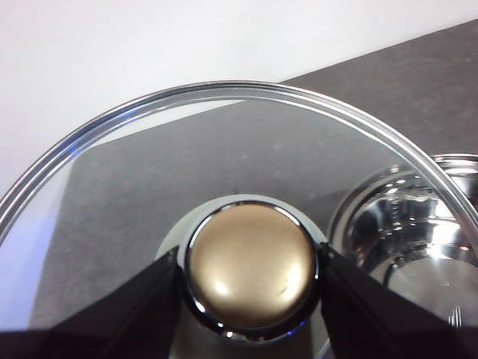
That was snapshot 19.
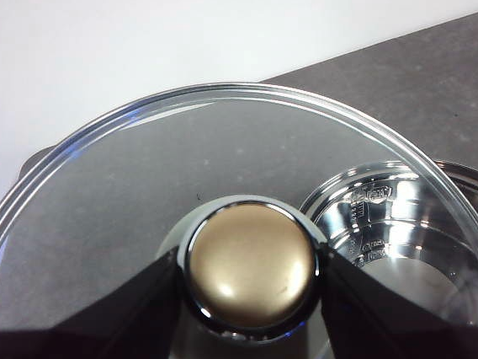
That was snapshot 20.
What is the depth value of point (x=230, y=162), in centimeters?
approximately 67.6 cm
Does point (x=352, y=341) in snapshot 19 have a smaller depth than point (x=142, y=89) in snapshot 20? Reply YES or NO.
YES
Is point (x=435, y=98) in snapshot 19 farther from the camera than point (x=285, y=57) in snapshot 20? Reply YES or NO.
NO
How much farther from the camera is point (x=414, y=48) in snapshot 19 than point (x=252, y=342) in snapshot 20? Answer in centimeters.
69.9 cm
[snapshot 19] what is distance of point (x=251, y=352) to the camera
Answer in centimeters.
approximately 11.0 cm
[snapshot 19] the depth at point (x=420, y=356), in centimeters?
approximately 6.5 cm
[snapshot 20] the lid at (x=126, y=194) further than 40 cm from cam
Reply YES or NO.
YES
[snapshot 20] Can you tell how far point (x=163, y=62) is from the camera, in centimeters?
approximately 75.1 cm
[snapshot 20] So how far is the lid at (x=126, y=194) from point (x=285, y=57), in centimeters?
approximately 42.8 cm
